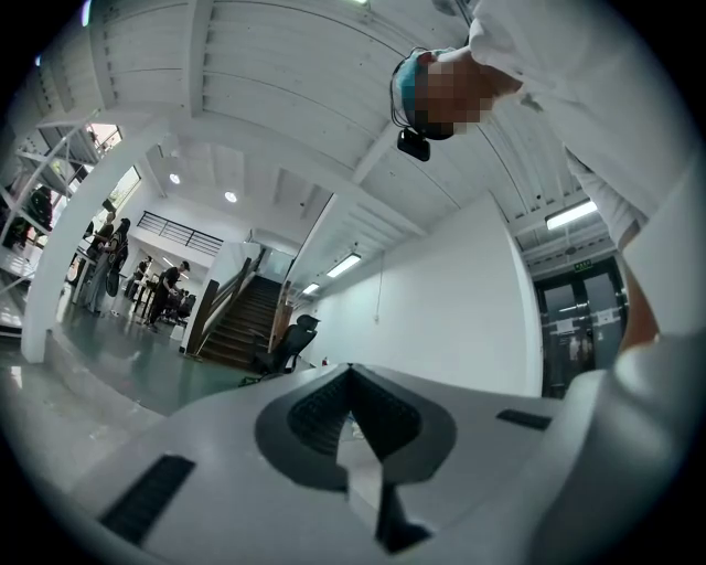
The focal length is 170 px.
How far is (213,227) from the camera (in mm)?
5157

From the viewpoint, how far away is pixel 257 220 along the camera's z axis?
6300 mm

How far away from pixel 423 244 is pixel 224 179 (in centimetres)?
686.8

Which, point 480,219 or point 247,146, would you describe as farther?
point 480,219

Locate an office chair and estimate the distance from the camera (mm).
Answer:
[289,343], 1663 mm

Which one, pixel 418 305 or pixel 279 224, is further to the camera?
pixel 279 224

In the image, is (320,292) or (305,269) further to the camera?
(320,292)

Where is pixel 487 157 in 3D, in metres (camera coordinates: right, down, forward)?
(1.326, -1.257, 1.142)

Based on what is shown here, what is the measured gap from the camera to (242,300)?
12.632 feet

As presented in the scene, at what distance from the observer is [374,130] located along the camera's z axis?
122.2cm

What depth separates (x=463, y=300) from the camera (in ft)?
4.769

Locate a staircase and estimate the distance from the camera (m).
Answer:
(237,320), 3.193 m

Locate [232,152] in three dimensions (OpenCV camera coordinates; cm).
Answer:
(-363.3, -395.0, 357.4)

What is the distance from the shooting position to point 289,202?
5.483 meters

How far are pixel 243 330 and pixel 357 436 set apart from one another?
303.4cm

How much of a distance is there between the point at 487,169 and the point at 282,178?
17.406 feet

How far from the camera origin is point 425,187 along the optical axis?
1671 mm

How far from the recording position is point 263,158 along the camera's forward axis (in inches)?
52.88

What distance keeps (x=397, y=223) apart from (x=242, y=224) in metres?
6.475
